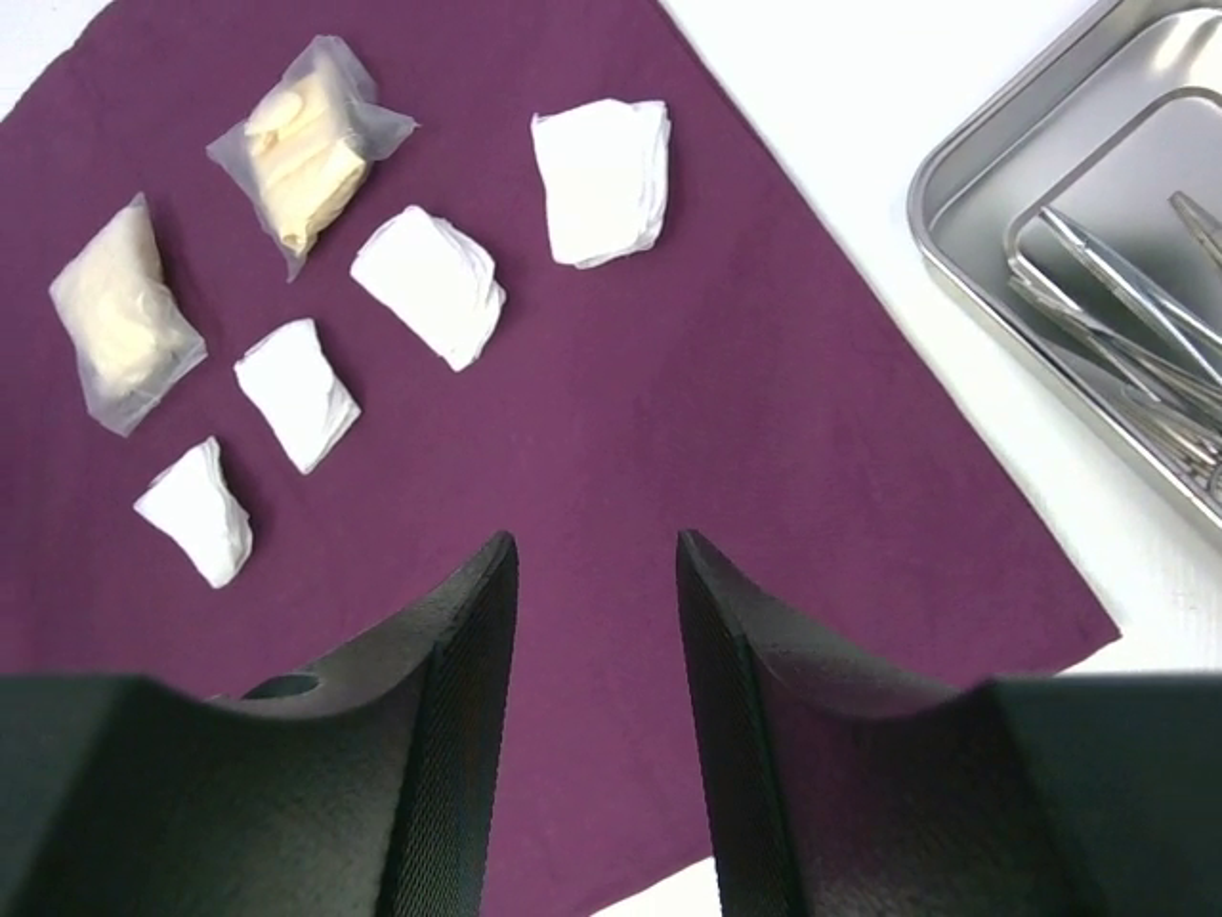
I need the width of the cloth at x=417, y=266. approx. 5.3 cm
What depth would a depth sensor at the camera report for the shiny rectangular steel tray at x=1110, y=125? approx. 29.0 cm
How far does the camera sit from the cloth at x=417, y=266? approx. 36.4 cm
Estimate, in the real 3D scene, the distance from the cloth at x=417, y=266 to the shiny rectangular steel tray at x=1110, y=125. approx. 30.5 cm
